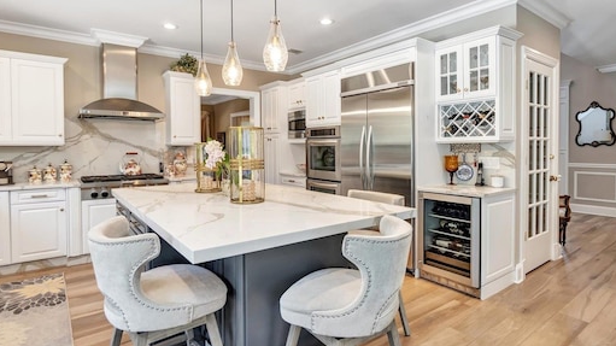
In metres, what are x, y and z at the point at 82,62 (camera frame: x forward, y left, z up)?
(4.41, 2.69, 1.33)

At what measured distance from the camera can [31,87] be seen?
392cm

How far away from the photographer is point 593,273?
3.54m

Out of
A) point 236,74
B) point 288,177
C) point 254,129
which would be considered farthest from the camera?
point 288,177

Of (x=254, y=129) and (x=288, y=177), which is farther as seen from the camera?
(x=288, y=177)

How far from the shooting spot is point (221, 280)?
5.82 feet

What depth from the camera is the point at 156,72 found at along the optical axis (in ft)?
16.1

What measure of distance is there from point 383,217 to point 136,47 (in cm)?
409

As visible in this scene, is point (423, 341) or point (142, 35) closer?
point (423, 341)

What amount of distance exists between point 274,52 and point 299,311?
152 centimetres

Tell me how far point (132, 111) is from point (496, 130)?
12.8 feet

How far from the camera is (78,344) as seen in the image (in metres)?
2.47

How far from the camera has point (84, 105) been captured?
443 centimetres

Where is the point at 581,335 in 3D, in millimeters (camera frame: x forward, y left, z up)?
(2416, -1835, -1087)

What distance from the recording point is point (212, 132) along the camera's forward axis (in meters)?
9.17

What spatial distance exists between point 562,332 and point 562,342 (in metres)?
0.16

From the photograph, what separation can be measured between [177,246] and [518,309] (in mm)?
2684

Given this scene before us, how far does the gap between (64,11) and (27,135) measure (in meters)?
1.36

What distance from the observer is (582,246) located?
4.42 metres

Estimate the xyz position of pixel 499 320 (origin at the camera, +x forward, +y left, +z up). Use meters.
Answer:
(2.67, -1.41, -1.08)

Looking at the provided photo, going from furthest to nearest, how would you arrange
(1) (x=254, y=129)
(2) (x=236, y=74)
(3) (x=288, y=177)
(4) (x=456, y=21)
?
(3) (x=288, y=177) → (4) (x=456, y=21) → (2) (x=236, y=74) → (1) (x=254, y=129)

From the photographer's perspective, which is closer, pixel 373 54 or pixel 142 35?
pixel 373 54

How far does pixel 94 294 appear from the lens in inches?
129
